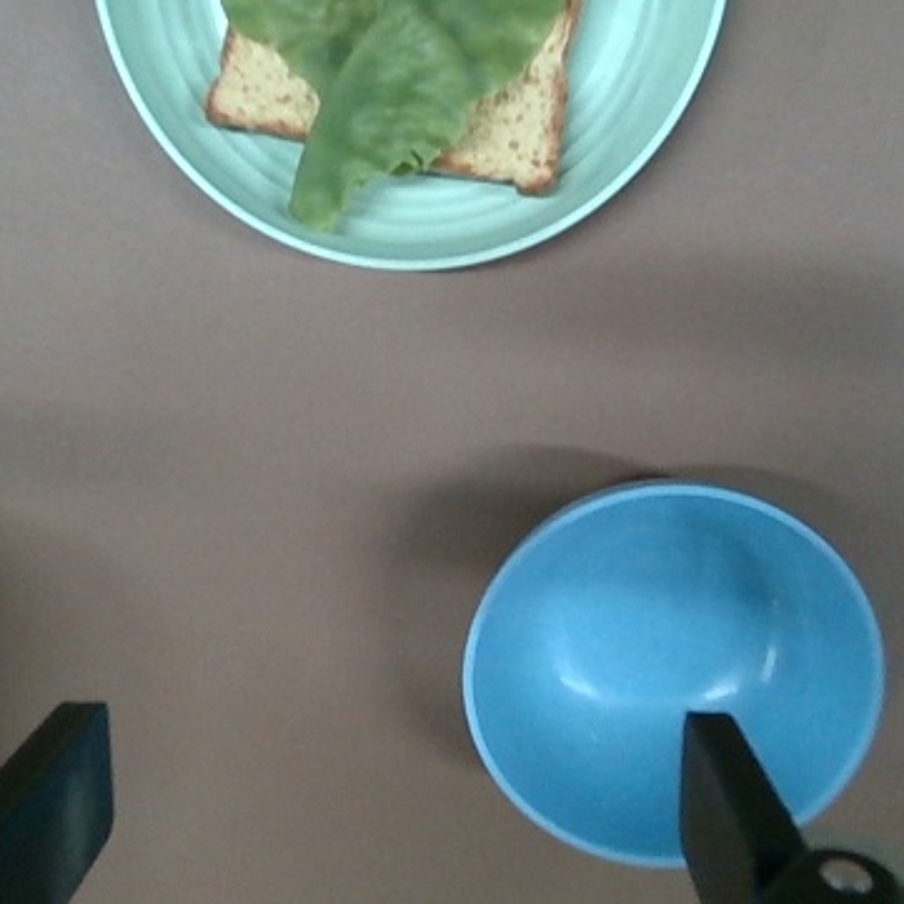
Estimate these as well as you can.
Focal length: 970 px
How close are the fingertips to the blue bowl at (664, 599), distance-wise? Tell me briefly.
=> Close to 21.5 centimeters.
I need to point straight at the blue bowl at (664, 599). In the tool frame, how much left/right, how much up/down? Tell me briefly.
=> Move 8.6 centimeters to the right and 3.0 centimeters down.
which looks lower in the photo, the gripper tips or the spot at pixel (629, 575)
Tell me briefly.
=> The gripper tips are lower in the photo.
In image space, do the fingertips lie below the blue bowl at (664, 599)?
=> Yes.
